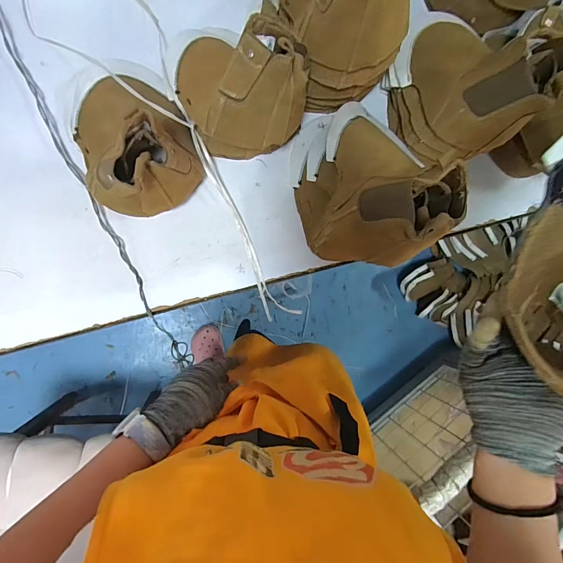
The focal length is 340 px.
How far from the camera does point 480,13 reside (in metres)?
0.61

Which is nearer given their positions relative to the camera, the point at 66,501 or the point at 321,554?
the point at 321,554

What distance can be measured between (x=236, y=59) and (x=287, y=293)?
0.96m

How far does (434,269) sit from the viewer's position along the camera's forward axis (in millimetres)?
1444

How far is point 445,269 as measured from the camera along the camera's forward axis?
141.8cm

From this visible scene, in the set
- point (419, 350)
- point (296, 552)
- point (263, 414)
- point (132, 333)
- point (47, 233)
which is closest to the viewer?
point (296, 552)

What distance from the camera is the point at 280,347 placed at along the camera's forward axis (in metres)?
0.81

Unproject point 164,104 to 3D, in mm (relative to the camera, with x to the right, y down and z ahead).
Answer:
(-179, -271, 521)

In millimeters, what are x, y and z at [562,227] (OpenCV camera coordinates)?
(244, -47, 295)

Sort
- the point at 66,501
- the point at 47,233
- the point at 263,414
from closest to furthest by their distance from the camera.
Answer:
the point at 66,501
the point at 263,414
the point at 47,233

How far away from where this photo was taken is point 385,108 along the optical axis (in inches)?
25.20

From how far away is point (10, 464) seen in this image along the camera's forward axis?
0.79 metres

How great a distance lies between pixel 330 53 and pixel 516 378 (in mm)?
444

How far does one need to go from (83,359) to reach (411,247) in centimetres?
131.2

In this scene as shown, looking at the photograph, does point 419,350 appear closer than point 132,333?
No

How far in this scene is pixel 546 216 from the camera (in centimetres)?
28.7

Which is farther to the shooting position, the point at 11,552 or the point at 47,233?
the point at 47,233

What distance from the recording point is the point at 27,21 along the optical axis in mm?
537

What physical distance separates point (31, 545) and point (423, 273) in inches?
53.89

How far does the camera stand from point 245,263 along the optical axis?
1.922 ft

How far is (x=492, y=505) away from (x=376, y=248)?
0.30 m

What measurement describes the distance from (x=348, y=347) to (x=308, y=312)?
0.23 metres

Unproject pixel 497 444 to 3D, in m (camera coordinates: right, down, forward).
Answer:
(0.200, 0.151, 0.314)
